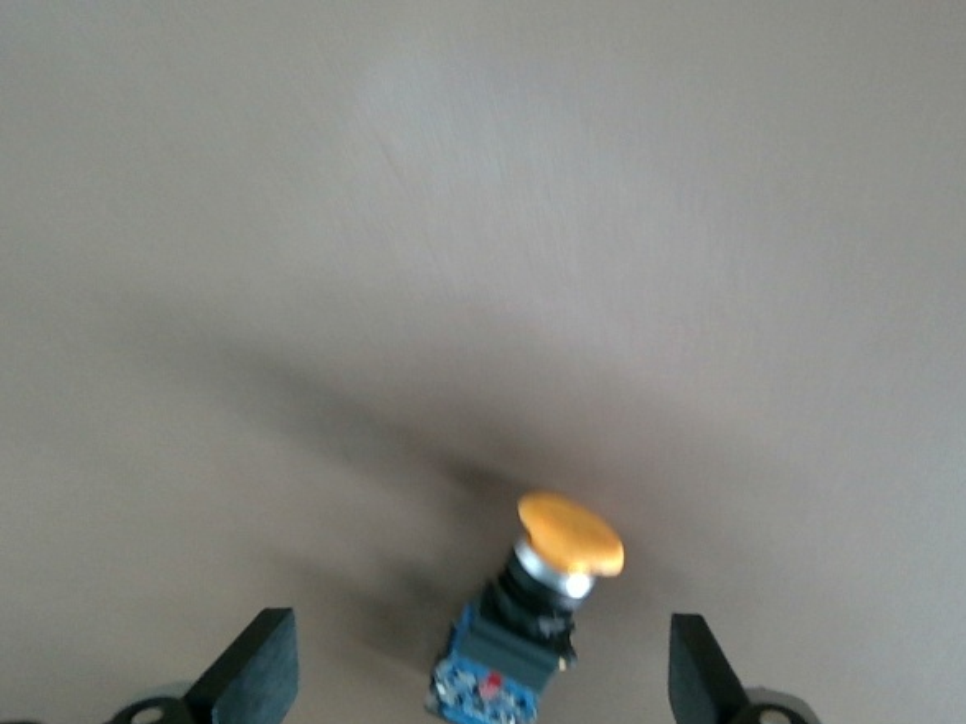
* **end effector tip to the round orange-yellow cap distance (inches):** 1.9
